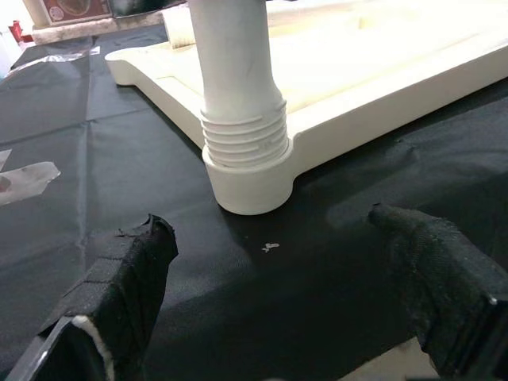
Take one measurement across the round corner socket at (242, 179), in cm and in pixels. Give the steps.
Actual size ~ 4.9 cm
Edge pixels: (211, 182), (295, 175)
Apparent size = sqrt((295 - 211)**2 + (182 - 175)**2) = 84 px
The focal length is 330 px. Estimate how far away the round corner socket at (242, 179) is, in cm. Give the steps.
Depth = focal length * actual size / apparent size = 330 * 4.9 / 84 = 19.3 cm
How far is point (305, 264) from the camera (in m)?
0.162
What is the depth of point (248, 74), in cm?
14.9
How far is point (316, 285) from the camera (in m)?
0.163
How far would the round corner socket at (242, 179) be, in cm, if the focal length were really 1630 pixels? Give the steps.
Depth = focal length * actual size / apparent size = 1630 * 4.9 / 84 = 95.1 cm
